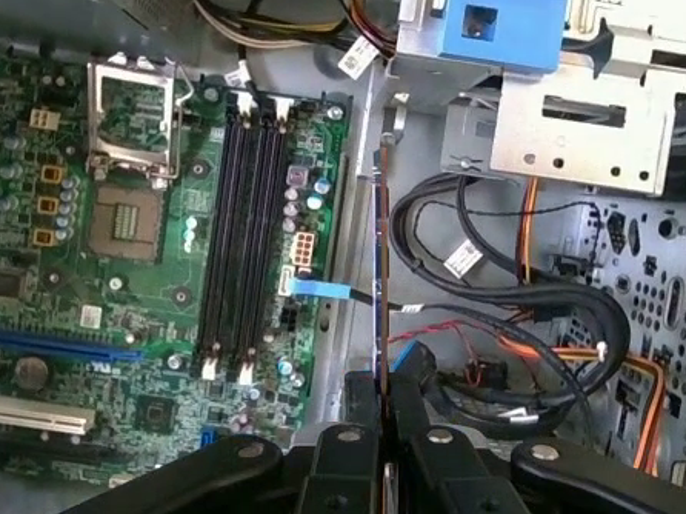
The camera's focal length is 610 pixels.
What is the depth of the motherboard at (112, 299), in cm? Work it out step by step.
Actual size ~ 24.8 cm
Endpoints: (94, 482), (137, 62)
Apparent size = sqrt((137 - 94)**2 + (482 - 62)**2) = 422 px
Distance from the camera = focal length * actual size / apparent size = 610 * 24.8 / 422 = 35.8 cm
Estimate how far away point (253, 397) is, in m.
0.35
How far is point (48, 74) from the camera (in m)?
0.35
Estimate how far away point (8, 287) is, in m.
0.35
